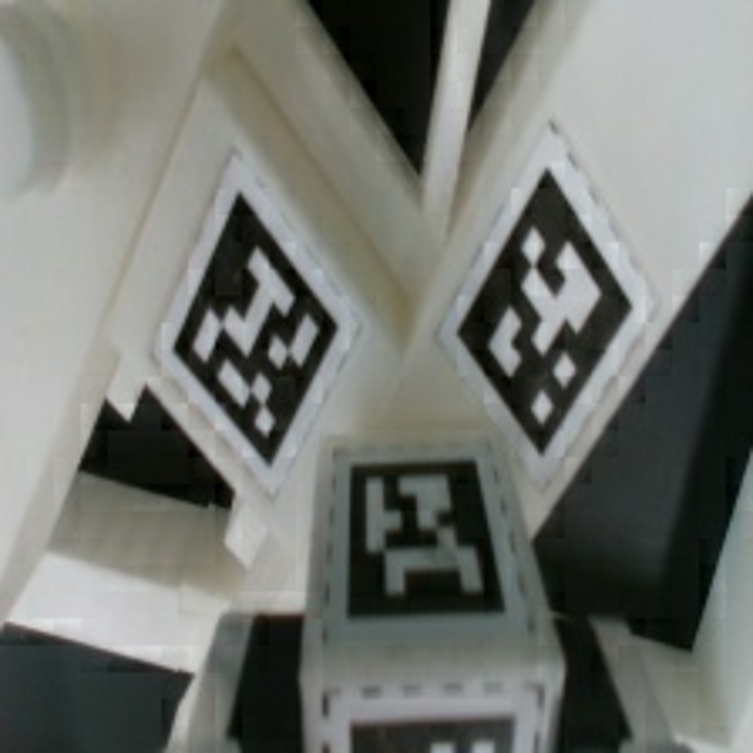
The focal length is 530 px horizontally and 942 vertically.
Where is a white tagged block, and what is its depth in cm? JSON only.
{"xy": [428, 630], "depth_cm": 6.2}
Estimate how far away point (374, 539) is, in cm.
7.1
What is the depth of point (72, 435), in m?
0.102
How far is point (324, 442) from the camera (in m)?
0.091
